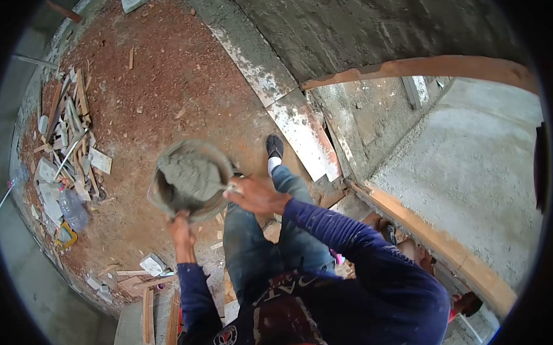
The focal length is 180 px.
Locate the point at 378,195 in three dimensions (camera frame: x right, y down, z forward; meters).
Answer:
(0.683, 0.159, 1.086)

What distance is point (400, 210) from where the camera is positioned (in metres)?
0.885

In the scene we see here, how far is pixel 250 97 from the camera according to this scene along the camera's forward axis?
104.9cm

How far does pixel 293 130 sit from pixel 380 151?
2.798 ft

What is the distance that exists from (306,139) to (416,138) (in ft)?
3.621

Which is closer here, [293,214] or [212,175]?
[293,214]

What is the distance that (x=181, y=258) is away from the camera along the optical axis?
378 millimetres

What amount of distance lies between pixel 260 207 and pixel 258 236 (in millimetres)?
340

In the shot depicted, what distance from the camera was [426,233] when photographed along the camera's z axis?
0.661 m

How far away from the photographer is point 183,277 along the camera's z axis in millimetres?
354

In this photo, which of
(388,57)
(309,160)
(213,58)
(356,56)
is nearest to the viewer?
(388,57)

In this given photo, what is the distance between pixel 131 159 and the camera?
1003mm

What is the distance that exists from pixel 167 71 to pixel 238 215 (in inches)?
38.08

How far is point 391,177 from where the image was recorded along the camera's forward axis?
1.203 metres

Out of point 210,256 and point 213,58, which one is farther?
point 210,256

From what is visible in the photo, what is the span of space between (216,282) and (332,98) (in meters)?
1.921

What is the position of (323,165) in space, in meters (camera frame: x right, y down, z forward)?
(0.353, -0.052, 1.339)

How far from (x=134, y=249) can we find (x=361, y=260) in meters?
1.891

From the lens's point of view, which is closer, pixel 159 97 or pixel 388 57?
pixel 388 57

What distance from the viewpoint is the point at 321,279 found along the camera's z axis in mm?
280

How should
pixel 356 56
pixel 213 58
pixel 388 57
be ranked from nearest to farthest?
pixel 388 57 → pixel 356 56 → pixel 213 58

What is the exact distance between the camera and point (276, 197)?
422mm

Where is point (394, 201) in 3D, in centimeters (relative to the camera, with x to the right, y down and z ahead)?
(75.2, 18.7, 98.2)
